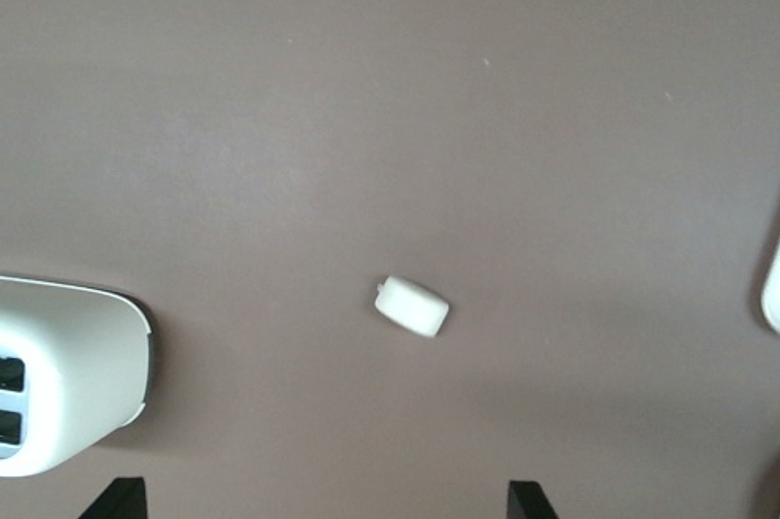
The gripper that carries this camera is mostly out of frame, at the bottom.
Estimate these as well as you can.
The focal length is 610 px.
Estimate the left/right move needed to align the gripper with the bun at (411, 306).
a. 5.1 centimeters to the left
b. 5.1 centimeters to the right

b. 5.1 centimeters to the right

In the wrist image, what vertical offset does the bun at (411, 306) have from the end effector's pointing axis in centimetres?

0.9 centimeters up

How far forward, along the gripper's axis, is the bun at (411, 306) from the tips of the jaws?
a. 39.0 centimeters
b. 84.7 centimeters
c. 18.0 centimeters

a. 39.0 centimeters

